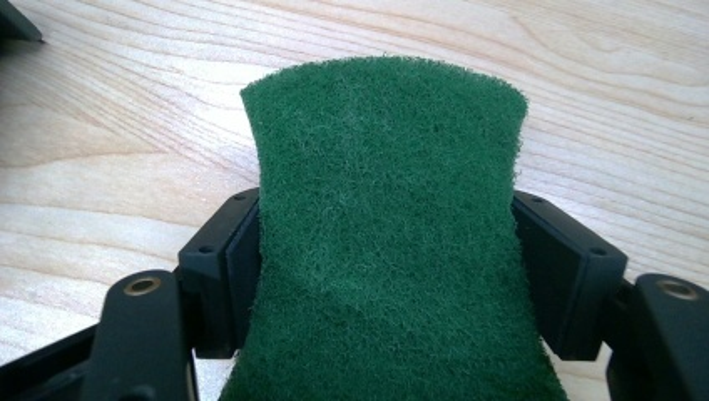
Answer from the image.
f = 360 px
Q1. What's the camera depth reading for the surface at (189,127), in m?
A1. 0.124 metres or so.

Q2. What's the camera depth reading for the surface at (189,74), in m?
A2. 0.131 metres or so.

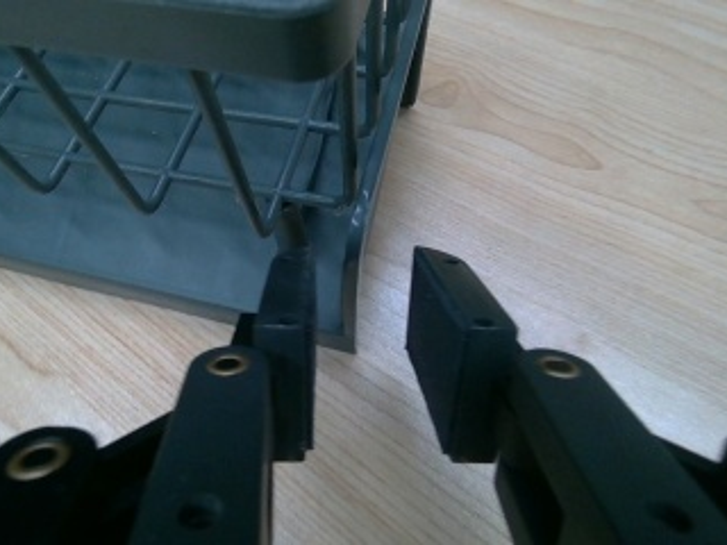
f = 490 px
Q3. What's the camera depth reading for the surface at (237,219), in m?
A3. 0.128 metres or so.

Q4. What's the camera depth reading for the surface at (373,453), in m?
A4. 0.127 metres or so.

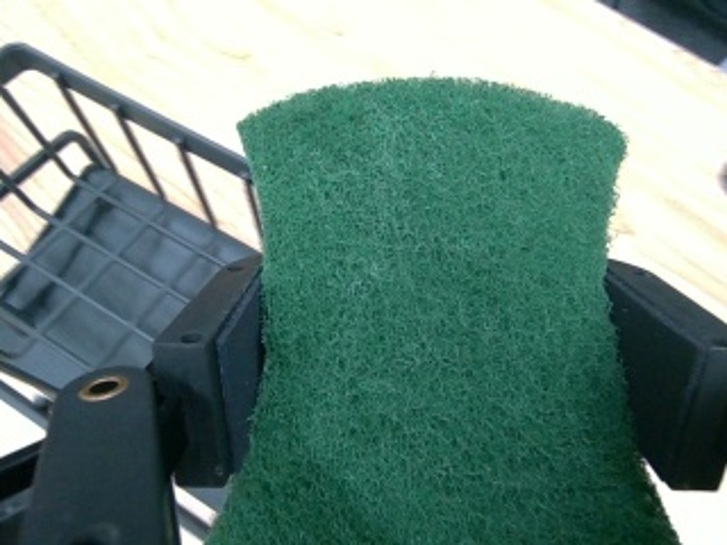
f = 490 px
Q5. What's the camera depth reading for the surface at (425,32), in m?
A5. 0.342 metres or so.

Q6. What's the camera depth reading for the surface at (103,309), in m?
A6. 0.206 metres or so.

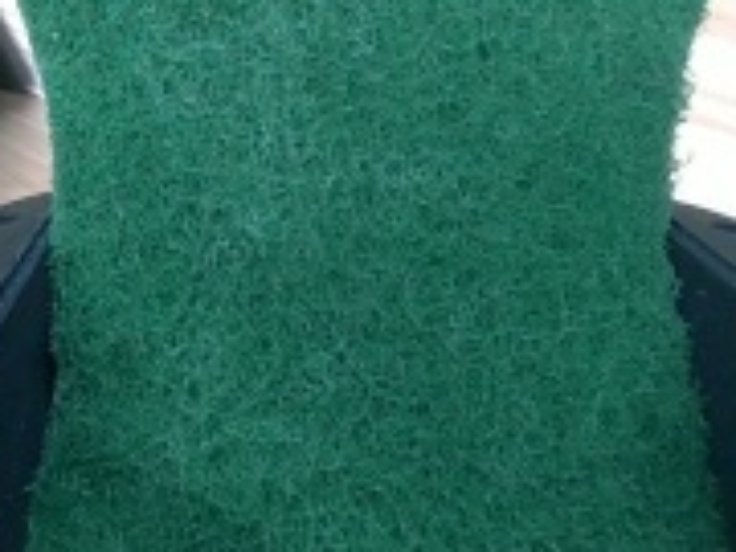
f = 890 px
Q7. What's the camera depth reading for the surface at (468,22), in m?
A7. 0.081 metres or so.

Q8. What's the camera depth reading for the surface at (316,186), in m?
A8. 0.076 metres or so.

